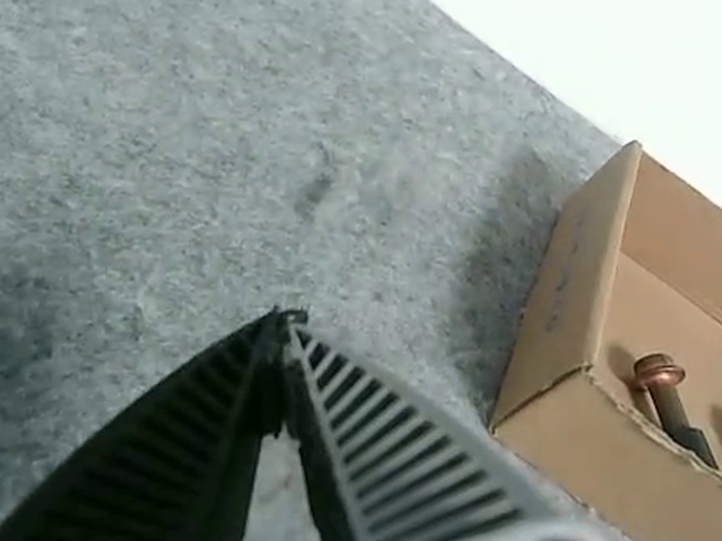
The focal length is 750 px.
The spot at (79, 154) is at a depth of twenty-five centimetres.
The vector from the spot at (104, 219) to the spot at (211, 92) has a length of nine centimetres.
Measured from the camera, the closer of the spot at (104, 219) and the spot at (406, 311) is the spot at (104, 219).
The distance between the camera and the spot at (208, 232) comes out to twenty-six centimetres.
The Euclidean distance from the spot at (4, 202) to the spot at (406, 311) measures fourteen centimetres.
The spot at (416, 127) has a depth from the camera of thirty-six centimetres.
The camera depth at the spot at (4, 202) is twenty-three centimetres.
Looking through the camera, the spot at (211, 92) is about thirty centimetres away.
